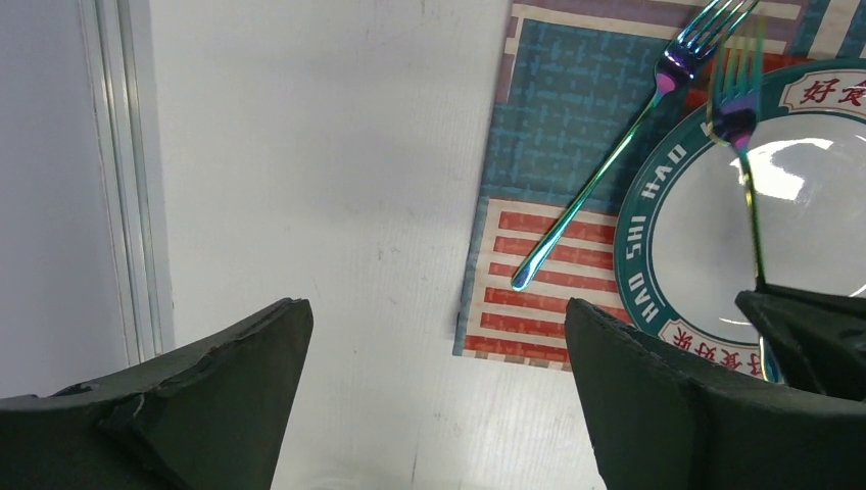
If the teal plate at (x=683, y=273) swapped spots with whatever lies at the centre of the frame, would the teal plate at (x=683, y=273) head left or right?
left
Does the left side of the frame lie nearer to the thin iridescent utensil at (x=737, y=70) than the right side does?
no
